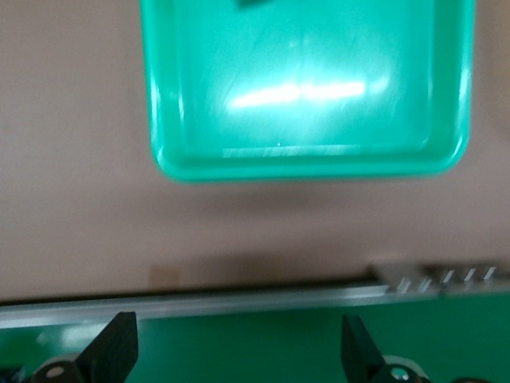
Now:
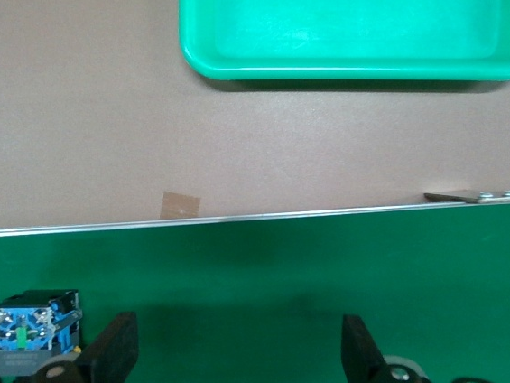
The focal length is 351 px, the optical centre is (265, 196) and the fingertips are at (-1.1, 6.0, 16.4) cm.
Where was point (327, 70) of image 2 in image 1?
[277, 172]
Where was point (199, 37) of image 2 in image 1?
[167, 144]
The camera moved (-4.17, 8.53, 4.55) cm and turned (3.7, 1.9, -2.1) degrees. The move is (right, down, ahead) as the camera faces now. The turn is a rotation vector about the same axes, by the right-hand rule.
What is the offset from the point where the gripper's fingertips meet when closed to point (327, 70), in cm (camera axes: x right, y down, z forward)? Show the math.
In image 1: (277, 172)
Lens distortion: small
Corrected for the turn = (277, 172) rotated by (-3.7, -1.9, 2.1) degrees = (266, 195)
Disparity in y = 195 - 70 = 125 px
Pixels from centre = 195 - 196 = -1 px
Depth = (focal length · move down - pixels from centre · move ahead) / disparity = (351 · 8.53 - (-1) · 4.55) / 125 = (2994.03 - (-4.55)) / 125 = 2998.58 / 125 = 24.0 cm
Right of the camera = (x - centre x) · depth / focal length = (327 - 265) · 24.0 / 351 = 4.2 cm
Down from the camera = (y - centre y) · depth / focal length = (70 - 196) · 24.0 / 351 = -8.6 cm
Offset = (right, down, depth) - fingertips = (4.2, -8.6, 24.0) - (-1.1, 6.0, 16.4) = (5.3, -14.6, 7.6) cm
If I closed now, would that point be between the fingertips? no
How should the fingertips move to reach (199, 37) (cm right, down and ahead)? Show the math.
In image 1: (167, 144)
Lens distortion: small
Corrected for the turn = (167, 144) rotated by (-3.7, -1.9, 2.1) degrees = (157, 163)
Disparity in y = 163 - 37 = 126 px
Pixels from centre = 163 - 196 = -33 px
Depth = (focal length · move down - pixels from centre · move ahead) / disparity = (351 · 8.53 - (-33) · 4.55) / 126 = (2994.03 - (-150.15)) / 126 = 3144.18 / 126 = 25.0 cm
Right of the camera ≈ -4.8 cm
Down from the camera ≈ -11.4 cm
Offset = (right, down, depth) - fingertips = (-4.8, -11.4, 25.0) - (-1.1, 6.0, 16.4) = (-3.7, -17.4, 8.6) cm
If I closed now, would that point be between the fingertips? no
